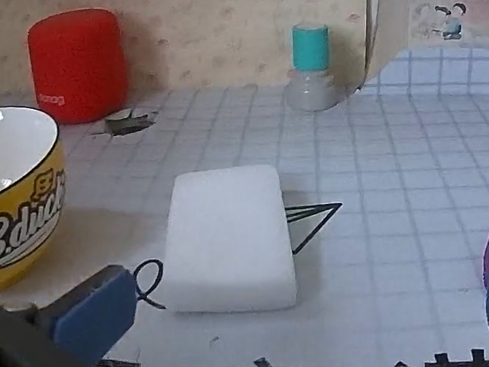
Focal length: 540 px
<question>Does a push to the left in the image carry the red cylinder near <75, 47> away from or toward the white sponge?</question>
<answer>Away from</answer>
<question>With zero at the image's left edge, would a horizontal ruler reading at the white sponge exceed one at the red cylinder near <75, 47>?</question>
<answer>Yes</answer>
<question>If the camera may only move in a straight line, which of the red cylinder near <75, 47> or the white sponge is the shorter trip to bump?</question>
<answer>The white sponge</answer>
<question>In a re-render with exponential distance fog, which would show stronger contrast, the red cylinder near <75, 47> or the white sponge?</question>
<answer>The white sponge</answer>
